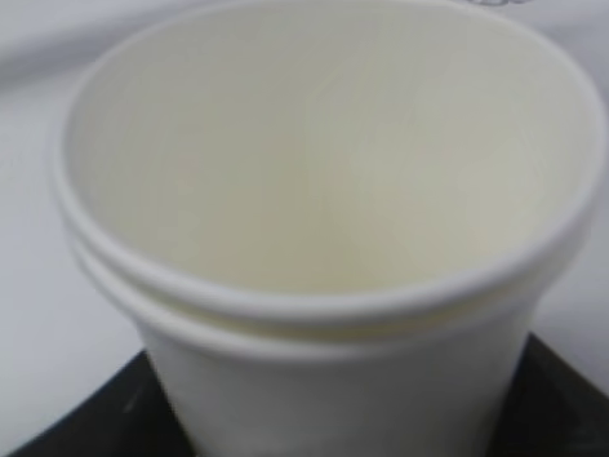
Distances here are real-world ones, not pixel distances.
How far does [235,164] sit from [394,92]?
3.2 cm

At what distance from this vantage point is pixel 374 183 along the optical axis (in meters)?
0.12

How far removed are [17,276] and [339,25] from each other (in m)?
0.22

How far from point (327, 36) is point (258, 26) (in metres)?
0.01

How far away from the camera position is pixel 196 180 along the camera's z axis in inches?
4.52

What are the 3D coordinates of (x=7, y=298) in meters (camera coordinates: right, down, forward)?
(-0.120, 0.028, 0.267)

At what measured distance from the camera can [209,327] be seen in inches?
2.68

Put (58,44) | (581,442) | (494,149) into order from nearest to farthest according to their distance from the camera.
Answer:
(581,442)
(494,149)
(58,44)

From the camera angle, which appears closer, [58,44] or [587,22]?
[587,22]

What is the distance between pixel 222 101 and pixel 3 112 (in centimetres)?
36.1

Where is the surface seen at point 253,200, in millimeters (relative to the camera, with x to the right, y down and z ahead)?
(-10, -5, 125)

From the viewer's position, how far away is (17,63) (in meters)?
0.49

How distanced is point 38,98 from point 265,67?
0.36m

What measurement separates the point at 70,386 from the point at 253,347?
178 mm

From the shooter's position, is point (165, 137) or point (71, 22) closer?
point (165, 137)

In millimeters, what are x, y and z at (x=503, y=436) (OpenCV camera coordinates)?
(33, 35, 104)

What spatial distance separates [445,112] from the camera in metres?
0.11

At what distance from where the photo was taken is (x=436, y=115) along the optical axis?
0.11 meters

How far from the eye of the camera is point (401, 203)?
12.3 cm

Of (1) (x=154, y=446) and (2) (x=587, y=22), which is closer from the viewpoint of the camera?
(1) (x=154, y=446)

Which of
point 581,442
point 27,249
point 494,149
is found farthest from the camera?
point 27,249

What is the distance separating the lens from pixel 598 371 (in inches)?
7.10

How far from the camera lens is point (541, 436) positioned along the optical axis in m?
0.09
